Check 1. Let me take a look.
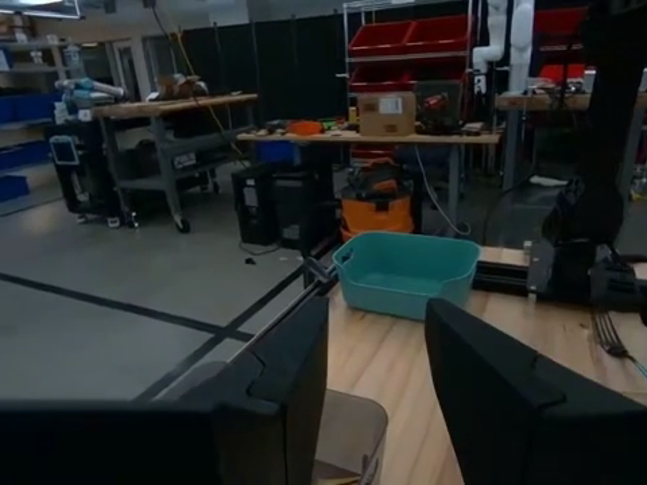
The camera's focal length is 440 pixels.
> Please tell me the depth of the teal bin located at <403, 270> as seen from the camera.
2.4 ft
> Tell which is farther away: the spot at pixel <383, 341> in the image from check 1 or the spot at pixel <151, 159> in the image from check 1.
The spot at pixel <151, 159> in the image from check 1
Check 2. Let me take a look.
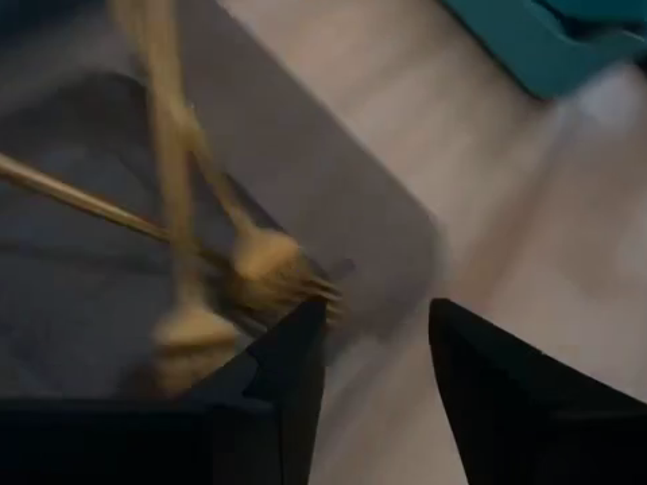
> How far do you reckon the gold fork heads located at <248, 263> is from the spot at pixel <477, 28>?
0.9 ft
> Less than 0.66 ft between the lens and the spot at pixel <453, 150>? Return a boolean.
False
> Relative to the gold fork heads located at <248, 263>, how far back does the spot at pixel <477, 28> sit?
0.5 ft
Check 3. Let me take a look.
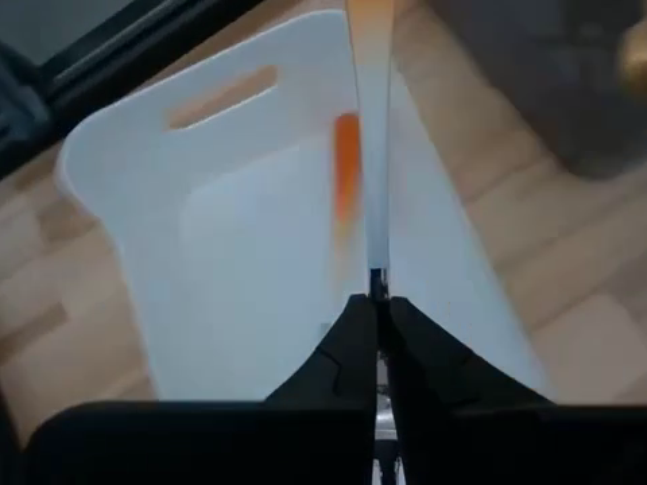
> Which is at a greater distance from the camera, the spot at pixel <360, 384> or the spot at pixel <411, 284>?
The spot at pixel <411, 284>
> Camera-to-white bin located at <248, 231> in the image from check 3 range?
0.8 ft
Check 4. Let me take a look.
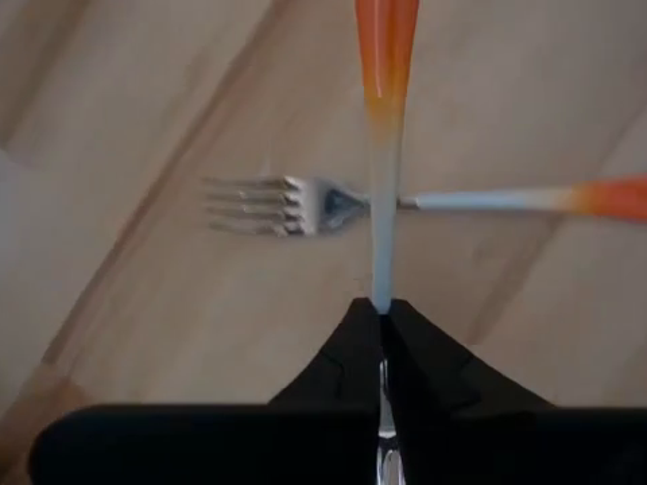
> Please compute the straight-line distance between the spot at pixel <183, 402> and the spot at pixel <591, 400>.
0.5 ft
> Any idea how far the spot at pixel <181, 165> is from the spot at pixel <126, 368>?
0.3 ft
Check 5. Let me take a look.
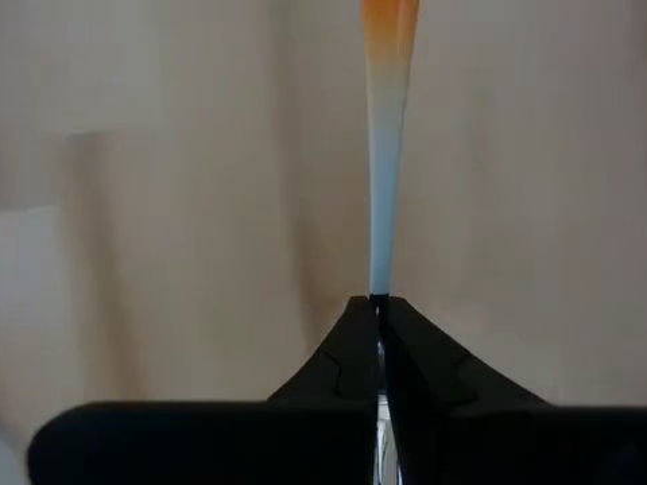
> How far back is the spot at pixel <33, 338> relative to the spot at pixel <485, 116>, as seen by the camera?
0.1 ft
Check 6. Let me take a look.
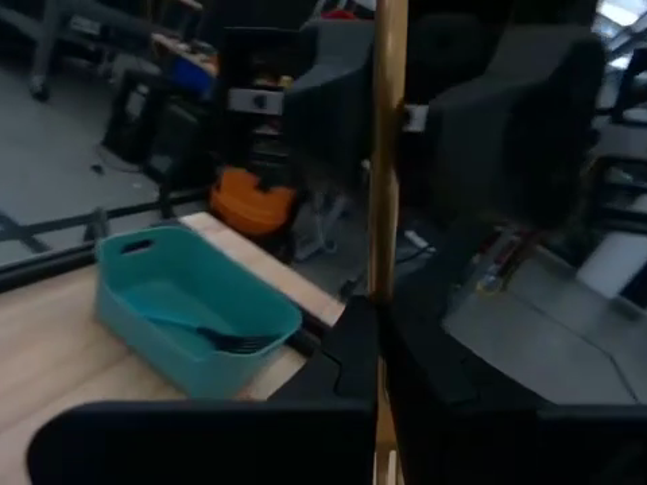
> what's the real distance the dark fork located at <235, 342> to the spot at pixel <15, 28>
11.7 ft
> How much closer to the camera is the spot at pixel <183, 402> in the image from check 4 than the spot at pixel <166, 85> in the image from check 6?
8.4 ft
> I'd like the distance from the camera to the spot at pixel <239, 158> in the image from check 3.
0.8 ft
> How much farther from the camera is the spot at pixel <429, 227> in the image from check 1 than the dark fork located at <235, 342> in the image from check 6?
8.0 ft
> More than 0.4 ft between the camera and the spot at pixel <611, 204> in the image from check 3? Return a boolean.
True
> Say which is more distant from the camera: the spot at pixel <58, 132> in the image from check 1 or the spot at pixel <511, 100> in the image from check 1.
The spot at pixel <58, 132> in the image from check 1
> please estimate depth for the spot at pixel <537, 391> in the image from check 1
0.2 ft
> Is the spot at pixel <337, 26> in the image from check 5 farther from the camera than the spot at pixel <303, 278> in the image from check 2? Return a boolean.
False
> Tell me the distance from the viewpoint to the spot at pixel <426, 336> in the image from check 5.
0.3 ft
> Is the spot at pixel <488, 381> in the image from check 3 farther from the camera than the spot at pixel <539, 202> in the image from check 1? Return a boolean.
False
